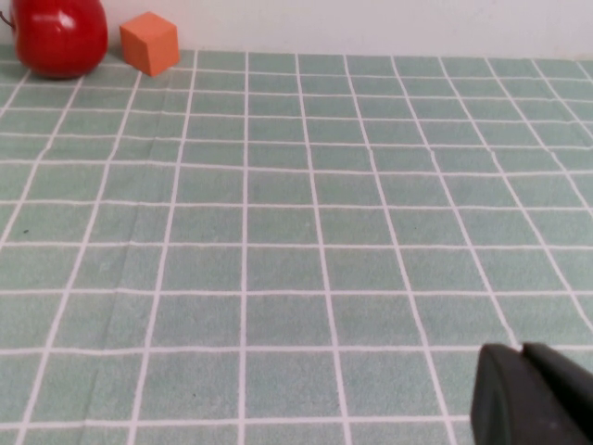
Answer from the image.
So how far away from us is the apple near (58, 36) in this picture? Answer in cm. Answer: 45 centimeters.
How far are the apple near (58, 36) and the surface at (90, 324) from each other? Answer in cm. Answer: 27 centimeters.
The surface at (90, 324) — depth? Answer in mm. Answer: 298 millimeters.
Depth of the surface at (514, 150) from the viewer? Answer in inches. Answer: 18 inches.
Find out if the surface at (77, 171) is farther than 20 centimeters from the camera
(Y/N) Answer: Y.
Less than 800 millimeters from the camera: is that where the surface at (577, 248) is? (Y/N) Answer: Y.
